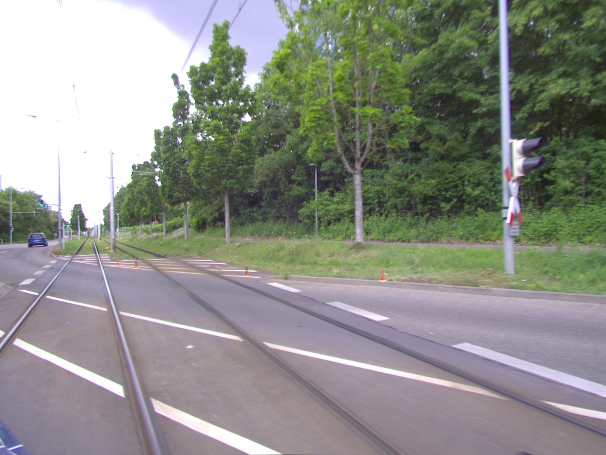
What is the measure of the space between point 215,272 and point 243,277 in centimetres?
206

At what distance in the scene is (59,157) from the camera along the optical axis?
2951 centimetres

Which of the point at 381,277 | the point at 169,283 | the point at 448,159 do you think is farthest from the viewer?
the point at 448,159

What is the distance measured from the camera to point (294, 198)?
23979 mm

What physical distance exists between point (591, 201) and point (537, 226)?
63.8 inches

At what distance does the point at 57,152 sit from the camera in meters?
29.4

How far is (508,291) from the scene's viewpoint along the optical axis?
7.42 metres

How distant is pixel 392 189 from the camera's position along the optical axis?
17.5 meters

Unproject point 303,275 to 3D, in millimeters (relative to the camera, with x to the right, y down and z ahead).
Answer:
(-4, 1244, 10126)

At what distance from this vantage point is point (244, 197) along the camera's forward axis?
30.9 meters

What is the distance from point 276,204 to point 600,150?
17.7 meters

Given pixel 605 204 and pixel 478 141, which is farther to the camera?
pixel 478 141

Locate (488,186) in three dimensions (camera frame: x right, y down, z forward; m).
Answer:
(6.82, -1.48, 14.33)

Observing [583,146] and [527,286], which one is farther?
[583,146]

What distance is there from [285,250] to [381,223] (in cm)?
539

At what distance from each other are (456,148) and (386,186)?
368cm

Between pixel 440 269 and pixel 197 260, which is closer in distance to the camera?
pixel 440 269

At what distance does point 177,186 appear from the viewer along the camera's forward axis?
101 feet

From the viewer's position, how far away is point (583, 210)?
1209 cm

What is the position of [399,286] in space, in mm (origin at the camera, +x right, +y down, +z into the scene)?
(2107, 1257, 8422)

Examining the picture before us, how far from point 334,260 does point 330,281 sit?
6.08ft

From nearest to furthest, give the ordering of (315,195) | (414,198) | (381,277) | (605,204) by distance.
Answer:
1. (381,277)
2. (605,204)
3. (414,198)
4. (315,195)

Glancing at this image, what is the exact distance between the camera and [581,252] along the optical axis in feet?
28.0
